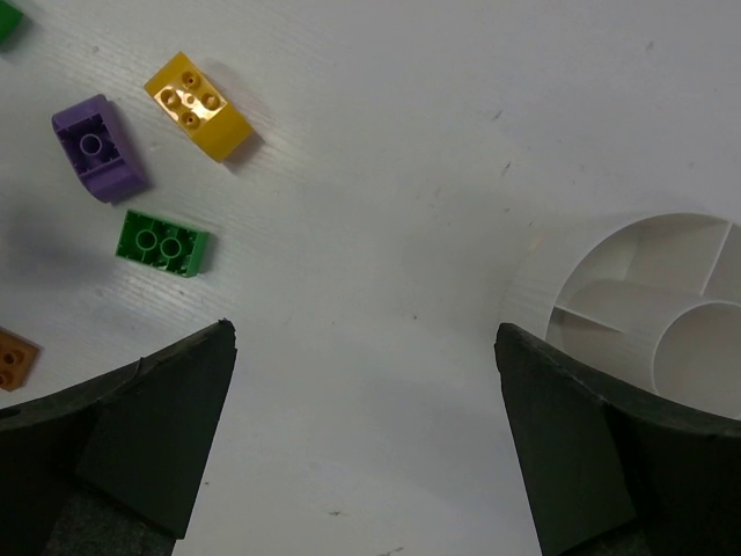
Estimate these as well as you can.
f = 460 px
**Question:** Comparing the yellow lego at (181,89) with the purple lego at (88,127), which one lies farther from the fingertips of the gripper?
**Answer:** The purple lego.

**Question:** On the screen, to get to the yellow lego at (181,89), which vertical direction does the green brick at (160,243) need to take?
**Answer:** Up.

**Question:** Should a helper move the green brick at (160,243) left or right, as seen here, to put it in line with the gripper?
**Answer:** Right.

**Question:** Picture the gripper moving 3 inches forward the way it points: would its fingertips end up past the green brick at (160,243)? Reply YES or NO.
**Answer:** NO.

